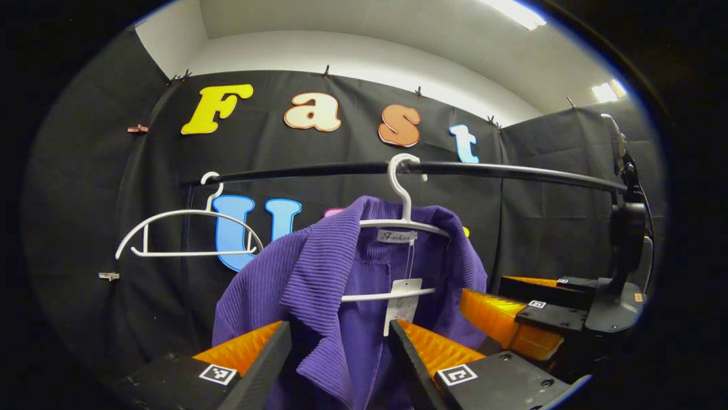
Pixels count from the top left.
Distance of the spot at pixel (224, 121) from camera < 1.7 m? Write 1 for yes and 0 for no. 1
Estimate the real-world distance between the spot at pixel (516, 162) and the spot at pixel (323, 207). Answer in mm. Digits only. 1051
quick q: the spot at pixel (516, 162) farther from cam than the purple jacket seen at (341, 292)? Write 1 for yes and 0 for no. 1
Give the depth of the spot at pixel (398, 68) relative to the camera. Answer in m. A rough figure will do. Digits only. 1.38
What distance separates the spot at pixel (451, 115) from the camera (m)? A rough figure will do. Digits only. 1.03
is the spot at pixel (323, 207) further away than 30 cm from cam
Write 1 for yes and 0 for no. 1
